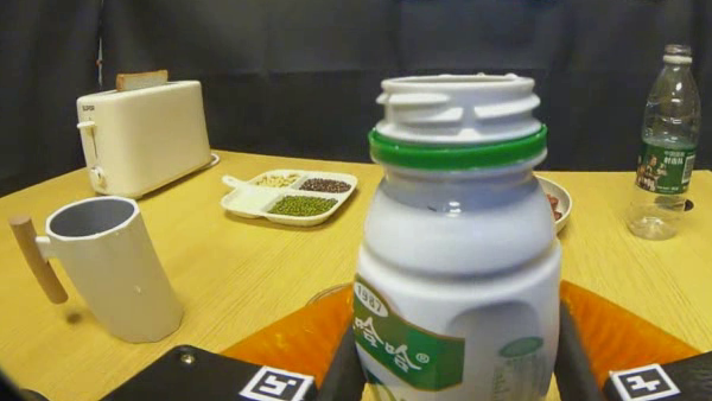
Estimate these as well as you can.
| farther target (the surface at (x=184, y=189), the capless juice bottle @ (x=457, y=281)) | The surface at (x=184, y=189). |
